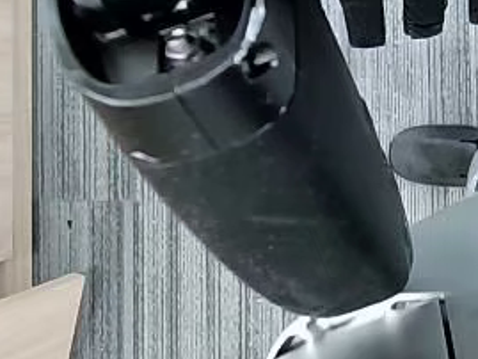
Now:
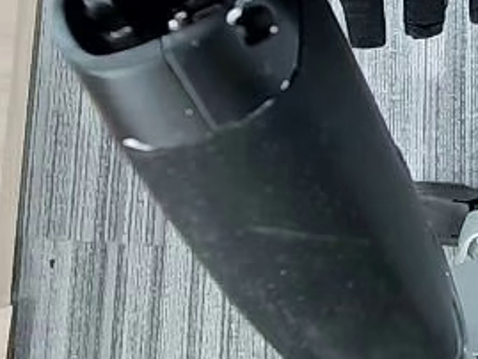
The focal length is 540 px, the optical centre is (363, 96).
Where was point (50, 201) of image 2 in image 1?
[63, 163]
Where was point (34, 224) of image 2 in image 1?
[49, 186]
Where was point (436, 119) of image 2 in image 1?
[440, 62]
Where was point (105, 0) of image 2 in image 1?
on the gripper
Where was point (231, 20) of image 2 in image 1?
moved
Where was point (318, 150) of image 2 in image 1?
on the gripper
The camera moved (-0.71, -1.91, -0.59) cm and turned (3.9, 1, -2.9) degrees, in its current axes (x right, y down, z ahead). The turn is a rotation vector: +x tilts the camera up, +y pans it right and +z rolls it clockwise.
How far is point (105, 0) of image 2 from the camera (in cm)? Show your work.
Match in image 1: it moves with the camera, so can't triangulate
Depth by eye ≈ 6.2 cm
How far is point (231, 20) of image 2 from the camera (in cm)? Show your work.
Match in image 1: it moved, so can't triangulate
Depth by eye ≈ 5.9 cm
